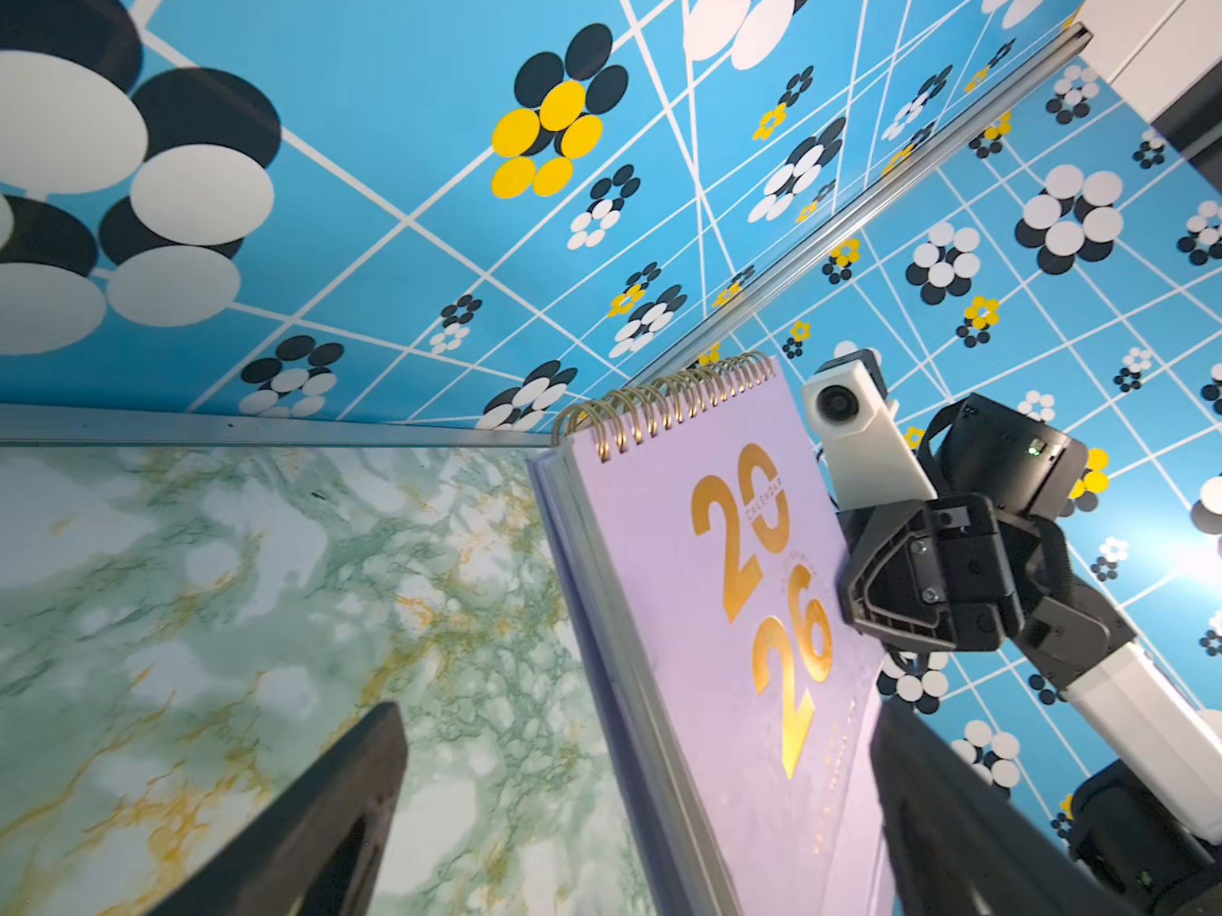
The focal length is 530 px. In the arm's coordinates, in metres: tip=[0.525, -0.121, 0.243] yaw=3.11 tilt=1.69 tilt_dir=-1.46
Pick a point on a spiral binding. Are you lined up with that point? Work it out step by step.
Spiral binding: pixel (642, 411)
Where the gripper would land if lowered vertically: below the picture
Gap right in the picture ≈ -0.027 m
Gap up in the picture ≈ 0.060 m
Picture right, in the arm's axes = (cos(yaw), sin(yaw)) = (cos(3.11), sin(3.11)) = (-1.000, 0.032)
Picture up, in the arm's axes = (-sin(yaw), cos(yaw)) = (-0.032, -1.000)
Move = gap right * picture right + gap up * picture up = -0.027 * (-1.000, 0.032) + 0.060 * (-0.032, -1.000) = (0.025, -0.061) m
Target = tip + move = (0.525, -0.121) + (0.025, -0.061) = (0.550, -0.182) m
Distance to move = sqrt(0.025^2 + (-0.061)^2) = 0.066 m
Lined up (within 0.02 m)? 0.066 >= 0.02, so no
